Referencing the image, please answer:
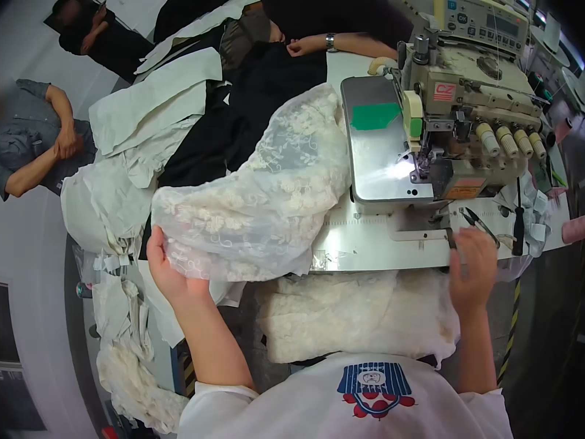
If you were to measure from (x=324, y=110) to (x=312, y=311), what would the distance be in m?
0.375

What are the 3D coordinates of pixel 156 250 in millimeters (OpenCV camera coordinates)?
(-164, 39, 233)

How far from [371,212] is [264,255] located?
191 mm

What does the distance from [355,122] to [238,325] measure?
118.5cm

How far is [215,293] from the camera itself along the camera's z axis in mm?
406

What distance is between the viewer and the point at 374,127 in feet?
0.941

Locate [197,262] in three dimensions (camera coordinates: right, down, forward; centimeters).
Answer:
(-11.8, 5.4, 25.9)

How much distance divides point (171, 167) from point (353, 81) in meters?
0.412

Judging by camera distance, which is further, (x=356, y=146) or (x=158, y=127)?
(x=158, y=127)

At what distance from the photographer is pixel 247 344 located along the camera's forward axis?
3.728 feet

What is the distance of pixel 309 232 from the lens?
1.060ft

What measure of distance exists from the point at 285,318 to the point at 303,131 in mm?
351

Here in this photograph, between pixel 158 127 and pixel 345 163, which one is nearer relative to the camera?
pixel 345 163

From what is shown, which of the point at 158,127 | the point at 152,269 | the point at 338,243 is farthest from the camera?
the point at 158,127

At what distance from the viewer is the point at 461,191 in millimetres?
280

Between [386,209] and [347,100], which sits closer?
[347,100]

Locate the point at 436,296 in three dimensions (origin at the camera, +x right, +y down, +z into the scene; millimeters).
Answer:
(301, 159, 377)

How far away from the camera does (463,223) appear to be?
30.8cm

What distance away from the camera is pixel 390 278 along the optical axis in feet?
1.341

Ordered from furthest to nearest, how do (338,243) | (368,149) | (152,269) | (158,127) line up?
(158,127) > (338,243) > (368,149) > (152,269)

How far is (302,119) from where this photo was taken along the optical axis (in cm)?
36.3

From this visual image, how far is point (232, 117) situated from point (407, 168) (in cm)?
37.0

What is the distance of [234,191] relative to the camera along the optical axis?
26.1 centimetres
